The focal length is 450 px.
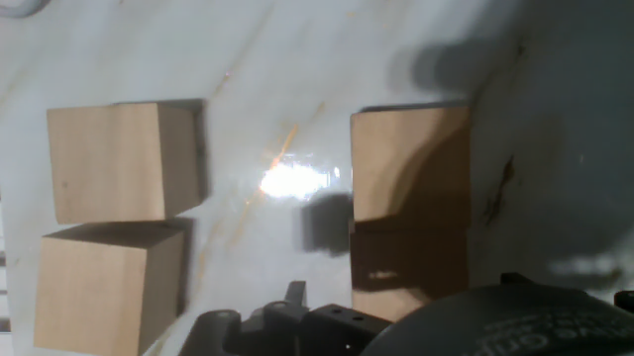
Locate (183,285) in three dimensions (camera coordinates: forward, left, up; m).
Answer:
(0.292, 0.091, -0.069)

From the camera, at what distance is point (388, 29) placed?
0.893ft

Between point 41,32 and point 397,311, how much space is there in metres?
0.28

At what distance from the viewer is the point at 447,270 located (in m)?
0.23

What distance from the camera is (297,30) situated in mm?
275

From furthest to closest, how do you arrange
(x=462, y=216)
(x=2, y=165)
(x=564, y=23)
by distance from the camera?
1. (x=2, y=165)
2. (x=564, y=23)
3. (x=462, y=216)

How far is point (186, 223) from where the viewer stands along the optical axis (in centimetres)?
28.9

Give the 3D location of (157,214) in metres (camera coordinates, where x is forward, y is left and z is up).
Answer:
(0.230, 0.085, -0.018)

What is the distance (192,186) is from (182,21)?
103mm

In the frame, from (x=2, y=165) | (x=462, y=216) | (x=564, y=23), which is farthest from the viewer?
(x=2, y=165)

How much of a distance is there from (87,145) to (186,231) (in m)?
0.09

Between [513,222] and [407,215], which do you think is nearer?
[407,215]

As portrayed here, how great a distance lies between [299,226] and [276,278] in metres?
0.04

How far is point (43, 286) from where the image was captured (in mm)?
236

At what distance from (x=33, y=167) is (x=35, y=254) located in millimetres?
58

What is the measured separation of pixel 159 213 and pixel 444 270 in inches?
5.80

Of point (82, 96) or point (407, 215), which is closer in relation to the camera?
point (407, 215)

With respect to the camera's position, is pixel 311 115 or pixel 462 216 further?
pixel 311 115

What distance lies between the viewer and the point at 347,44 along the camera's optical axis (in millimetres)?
274

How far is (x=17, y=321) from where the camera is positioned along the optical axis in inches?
11.84

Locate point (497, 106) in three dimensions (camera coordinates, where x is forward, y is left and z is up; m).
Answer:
(0.272, -0.106, 0.045)

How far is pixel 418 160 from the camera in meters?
0.22

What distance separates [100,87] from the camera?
28.5 centimetres
